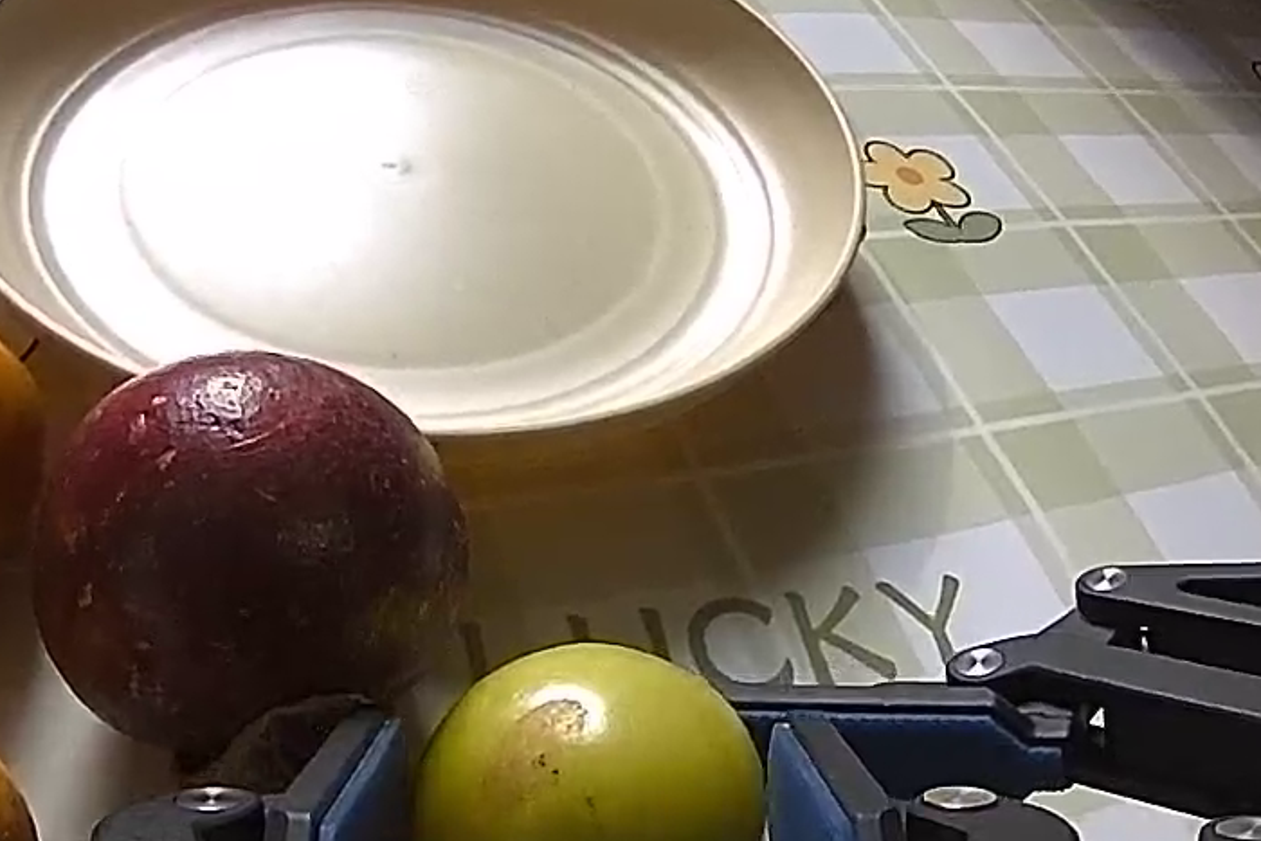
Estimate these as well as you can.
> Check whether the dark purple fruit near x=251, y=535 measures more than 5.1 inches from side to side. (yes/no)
no
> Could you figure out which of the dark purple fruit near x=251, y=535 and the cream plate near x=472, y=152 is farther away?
cream plate
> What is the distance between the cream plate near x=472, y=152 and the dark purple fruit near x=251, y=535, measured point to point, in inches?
6
